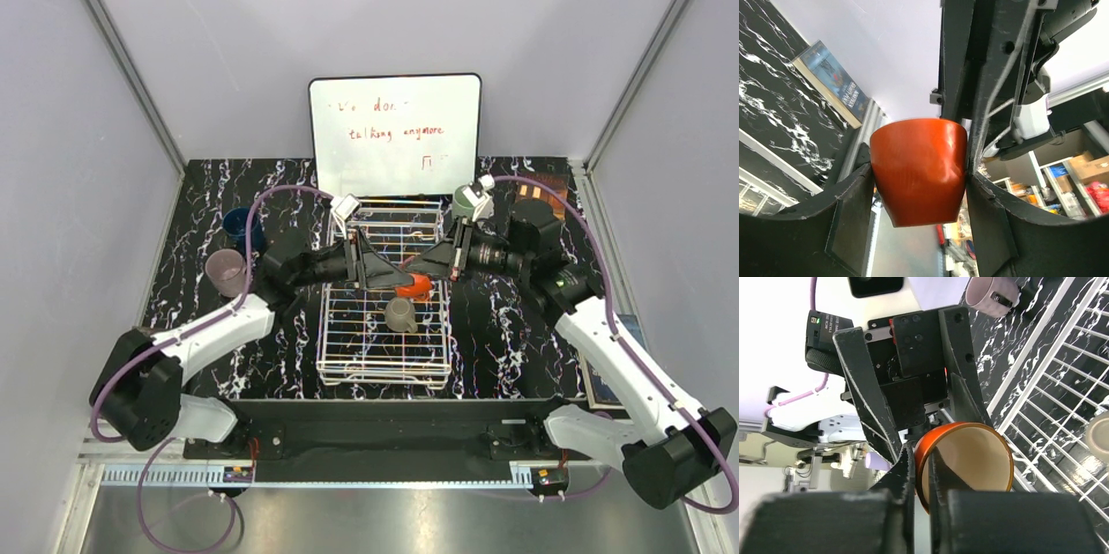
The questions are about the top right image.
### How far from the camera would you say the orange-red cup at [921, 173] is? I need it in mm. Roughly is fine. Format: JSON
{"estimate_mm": 118}

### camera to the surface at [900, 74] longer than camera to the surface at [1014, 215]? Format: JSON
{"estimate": true}

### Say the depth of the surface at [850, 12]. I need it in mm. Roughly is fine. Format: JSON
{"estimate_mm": 585}

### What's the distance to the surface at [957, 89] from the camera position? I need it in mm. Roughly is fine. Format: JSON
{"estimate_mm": 139}

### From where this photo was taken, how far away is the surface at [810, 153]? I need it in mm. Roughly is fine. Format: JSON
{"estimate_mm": 448}

